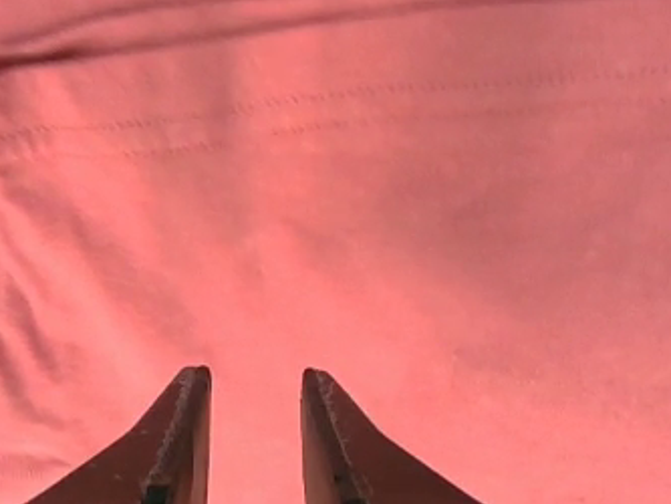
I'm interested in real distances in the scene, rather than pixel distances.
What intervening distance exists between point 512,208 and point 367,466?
0.09 m

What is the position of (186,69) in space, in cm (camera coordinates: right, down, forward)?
(-3.2, -3.9, 16.9)

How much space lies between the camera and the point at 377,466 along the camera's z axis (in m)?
0.10

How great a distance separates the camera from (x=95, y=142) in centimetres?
17.7

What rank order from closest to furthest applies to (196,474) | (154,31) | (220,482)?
(196,474), (154,31), (220,482)

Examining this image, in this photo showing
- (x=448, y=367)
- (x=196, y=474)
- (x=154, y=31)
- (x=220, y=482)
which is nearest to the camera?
(x=196, y=474)

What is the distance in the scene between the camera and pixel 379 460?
9.9 cm

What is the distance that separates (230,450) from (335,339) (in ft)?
0.14

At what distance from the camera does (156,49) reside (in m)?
0.17

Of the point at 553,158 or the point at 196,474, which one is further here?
the point at 553,158

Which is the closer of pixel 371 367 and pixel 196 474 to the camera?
pixel 196 474

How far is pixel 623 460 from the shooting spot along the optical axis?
7.53 inches

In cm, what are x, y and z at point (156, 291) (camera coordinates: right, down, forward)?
(-4.4, 1.0, 18.9)

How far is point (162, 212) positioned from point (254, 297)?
30 mm

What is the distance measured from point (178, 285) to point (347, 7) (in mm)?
75

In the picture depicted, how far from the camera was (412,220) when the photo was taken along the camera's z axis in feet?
0.58

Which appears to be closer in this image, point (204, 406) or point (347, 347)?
point (204, 406)

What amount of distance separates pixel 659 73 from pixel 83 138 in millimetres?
121

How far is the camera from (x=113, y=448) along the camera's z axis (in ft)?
0.33

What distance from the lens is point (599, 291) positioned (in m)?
0.18

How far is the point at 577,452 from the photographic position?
0.630ft

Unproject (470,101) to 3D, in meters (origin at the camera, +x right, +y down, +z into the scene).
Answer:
(0.027, -0.030, 0.166)

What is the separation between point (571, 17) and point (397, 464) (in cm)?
10.1
